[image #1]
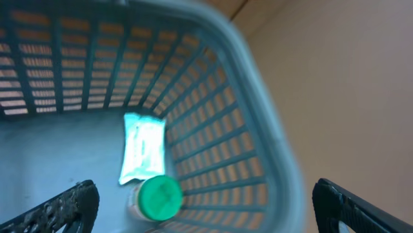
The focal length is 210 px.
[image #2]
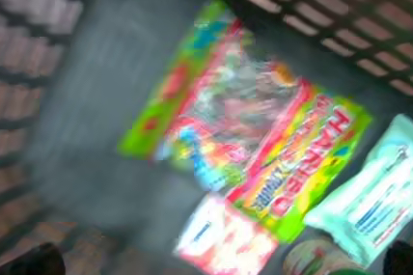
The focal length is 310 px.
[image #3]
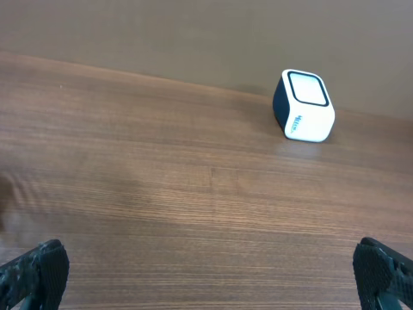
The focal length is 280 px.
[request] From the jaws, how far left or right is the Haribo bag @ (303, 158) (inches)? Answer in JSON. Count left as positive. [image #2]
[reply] {"left_in": -2.7}
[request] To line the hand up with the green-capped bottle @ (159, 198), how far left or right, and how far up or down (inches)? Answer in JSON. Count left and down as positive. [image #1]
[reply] {"left_in": 2.9, "down_in": 7.2}
